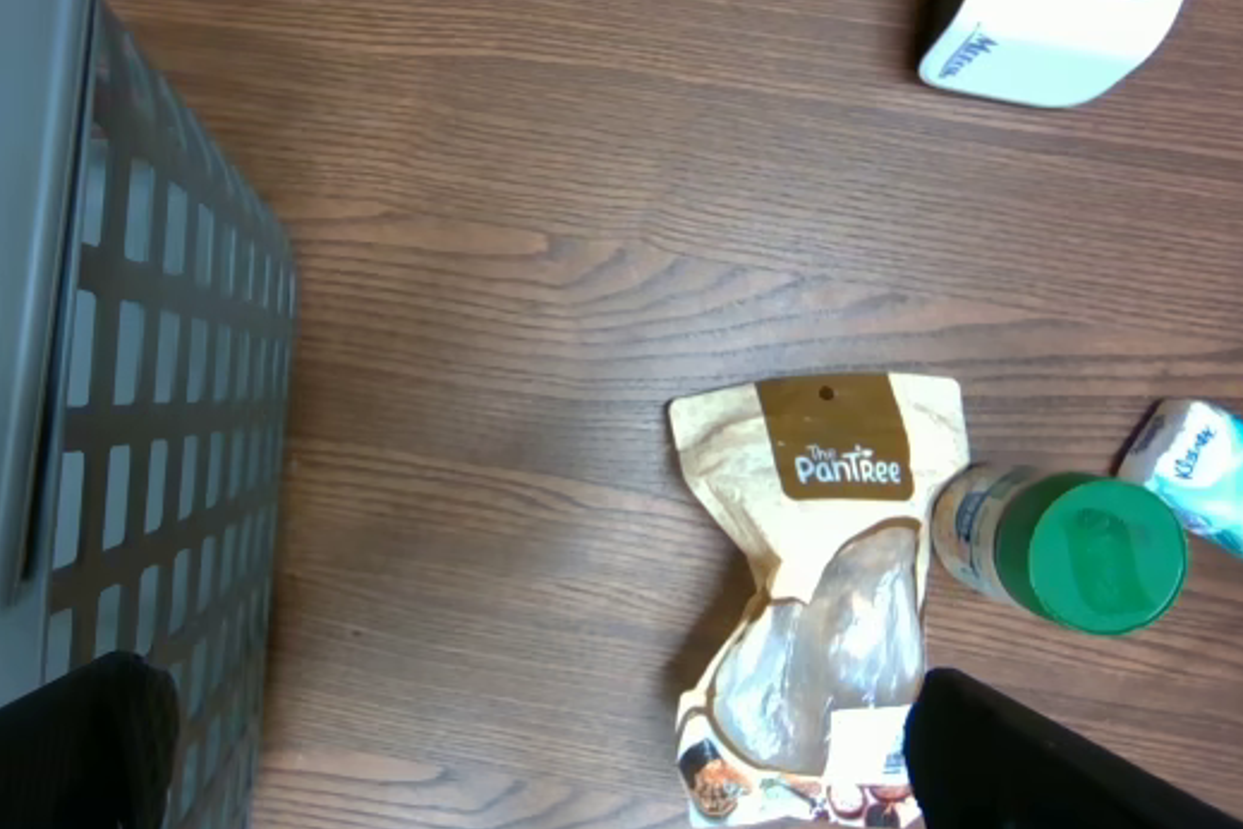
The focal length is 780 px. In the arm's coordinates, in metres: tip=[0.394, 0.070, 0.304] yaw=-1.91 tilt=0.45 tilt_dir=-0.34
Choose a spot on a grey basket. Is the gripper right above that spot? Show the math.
Grey basket: pixel (34, 293)
Where the gripper would land: (532, 485)
Offset right in the picture ≈ -0.083 m
Offset up in the picture ≈ 0.055 m
Picture right, in the arm's axes = (cos(yaw), sin(yaw)) = (cos(-1.91), sin(-1.91)) = (-0.333, -0.943)
Picture up, in the arm's axes = (-sin(yaw), cos(yaw)) = (0.943, -0.333)
Move = offset right × picture right + offset up × picture up = -0.083 × (-0.333, -0.943) + 0.055 × (0.943, -0.333) = (0.080, 0.060) m
Target = tip + move = (0.394, 0.070) + (0.080, 0.060) = (0.474, 0.130) m
Distance to move = √(0.080² + 0.060²) = 0.100 m
Lined up (within 0.02 m)? 0.100 ≥ 0.02, so no
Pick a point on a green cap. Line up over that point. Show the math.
Green cap: pixel (1088, 540)
Where the gripper would land: (532, 485)
Offset right in the picture ≈ 0.231 m
Offset up in the picture ≈ -0.013 m
Picture right, in the arm's axes = (cos(yaw), sin(yaw)) = (cos(-1.91), sin(-1.91)) = (-0.333, -0.943)
Picture up, in the arm's axes = (-sin(yaw), cos(yaw)) = (0.943, -0.333)
Move = offset right × picture right + offset up × picture up = 0.231 × (-0.333, -0.943) + (-0.013) × (0.943, -0.333) = (-0.089, -0.214) m
Target = tip + move = (0.394, 0.070) + (-0.089, -0.214) = (0.305, -0.144) m
Distance to move = √((-0.089)² + (-0.214)²) = 0.232 m
Lined up already (within 0.02 m)? 0.232 ≥ 0.02, so no
